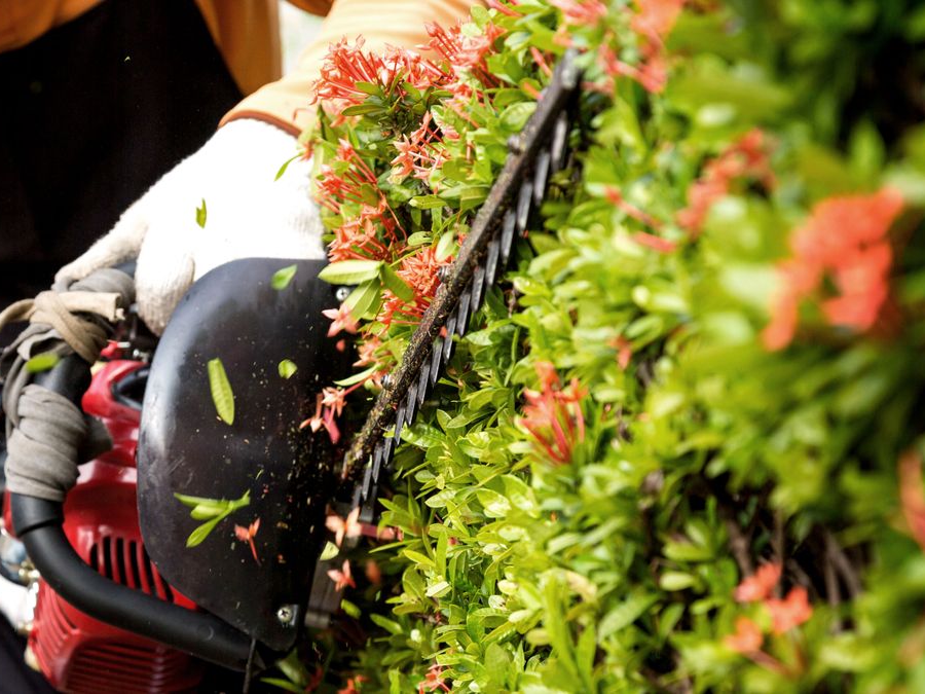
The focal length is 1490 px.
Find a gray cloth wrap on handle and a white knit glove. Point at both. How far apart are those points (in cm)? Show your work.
Gray cloth wrap on handle: pixel (40, 406), depth ≈ 89.4 cm
White knit glove: pixel (227, 223), depth ≈ 90.5 cm
Gap in the image plane ≈ 15.7 cm
Depth gap = 90.5 − 89.4 = 1.1 cm
Total distance = √(gap in the image plane² + depth gap²) = √(15.7² + 1.1²) = 15.7 cm
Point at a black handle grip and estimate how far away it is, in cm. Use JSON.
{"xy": [99, 587], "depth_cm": 88.3}
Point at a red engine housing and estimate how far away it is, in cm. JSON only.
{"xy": [119, 562], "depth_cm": 95.6}
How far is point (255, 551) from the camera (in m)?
0.857
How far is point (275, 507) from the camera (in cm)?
86.2
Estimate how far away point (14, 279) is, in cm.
120.6
